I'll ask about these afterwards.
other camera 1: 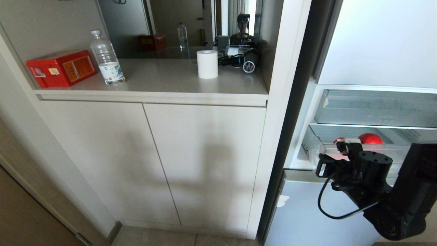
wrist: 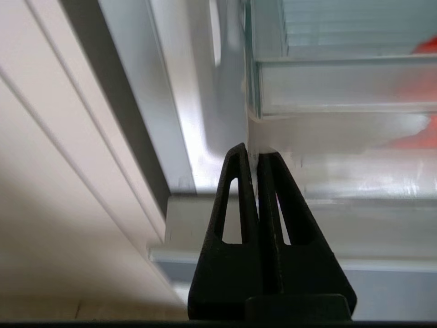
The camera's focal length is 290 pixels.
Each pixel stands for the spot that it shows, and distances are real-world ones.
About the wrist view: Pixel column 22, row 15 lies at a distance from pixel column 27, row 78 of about 6.0 centimetres.
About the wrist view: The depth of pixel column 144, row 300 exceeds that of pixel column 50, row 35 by 72.4 centimetres.
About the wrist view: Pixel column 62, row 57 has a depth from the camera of 23.8 centimetres.
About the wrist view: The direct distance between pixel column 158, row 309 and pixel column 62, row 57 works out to 92.3 centimetres.
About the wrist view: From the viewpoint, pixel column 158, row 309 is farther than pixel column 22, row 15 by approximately 75.9 centimetres.
